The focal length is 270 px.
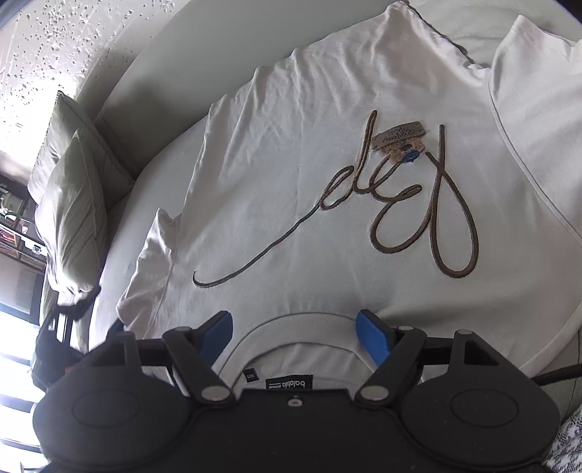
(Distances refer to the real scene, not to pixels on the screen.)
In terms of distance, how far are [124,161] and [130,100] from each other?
0.232m

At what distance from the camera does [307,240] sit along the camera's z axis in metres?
0.203

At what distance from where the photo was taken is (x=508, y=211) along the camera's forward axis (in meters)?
0.124

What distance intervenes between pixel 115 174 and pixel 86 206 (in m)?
0.164

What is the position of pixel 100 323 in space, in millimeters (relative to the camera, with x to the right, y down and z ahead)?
(-393, 143, 427)

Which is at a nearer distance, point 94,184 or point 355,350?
point 355,350

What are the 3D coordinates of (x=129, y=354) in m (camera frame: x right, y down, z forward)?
(-0.051, 0.032, 0.068)

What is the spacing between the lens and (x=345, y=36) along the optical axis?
329 millimetres

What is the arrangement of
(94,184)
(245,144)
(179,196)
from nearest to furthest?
(245,144) → (179,196) → (94,184)

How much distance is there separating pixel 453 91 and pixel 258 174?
22.7 centimetres

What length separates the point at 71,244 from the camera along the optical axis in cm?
58.2

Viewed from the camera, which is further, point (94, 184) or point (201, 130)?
point (94, 184)

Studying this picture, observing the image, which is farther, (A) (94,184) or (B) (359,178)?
(A) (94,184)

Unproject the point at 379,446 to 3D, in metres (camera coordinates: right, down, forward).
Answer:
(0.016, 0.037, 0.040)

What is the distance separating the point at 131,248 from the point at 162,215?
0.620 ft

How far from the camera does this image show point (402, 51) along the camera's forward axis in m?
0.251

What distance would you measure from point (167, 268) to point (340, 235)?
231mm

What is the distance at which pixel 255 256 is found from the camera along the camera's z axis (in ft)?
0.750

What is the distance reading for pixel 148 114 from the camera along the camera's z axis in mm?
583

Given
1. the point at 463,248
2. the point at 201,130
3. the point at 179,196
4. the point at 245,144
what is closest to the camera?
the point at 463,248

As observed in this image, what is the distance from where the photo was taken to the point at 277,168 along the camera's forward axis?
0.278 metres

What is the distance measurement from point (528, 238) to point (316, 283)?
0.139m

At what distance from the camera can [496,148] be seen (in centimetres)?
14.2
